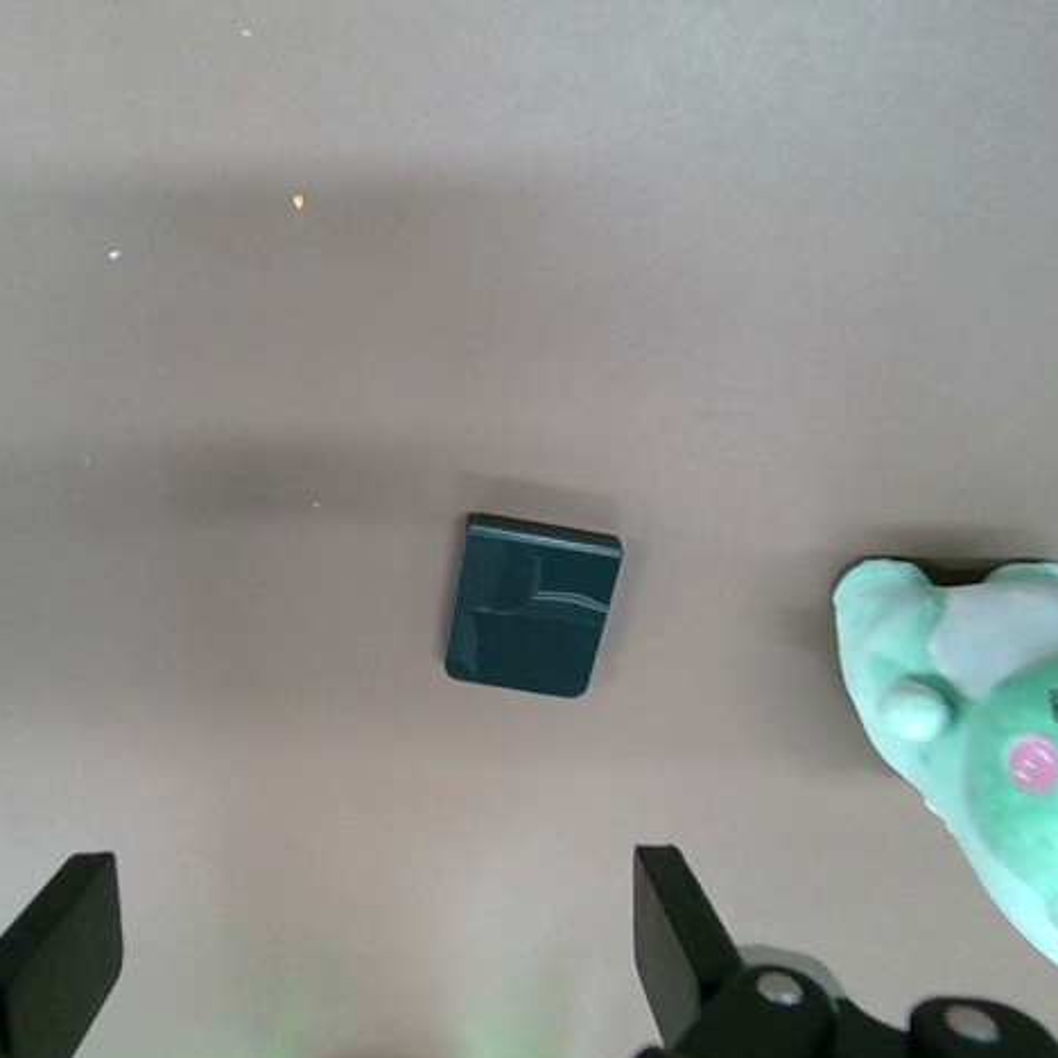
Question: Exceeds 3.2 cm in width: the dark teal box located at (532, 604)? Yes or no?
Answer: Yes.

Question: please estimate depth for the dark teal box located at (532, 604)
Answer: About 40.7 cm.

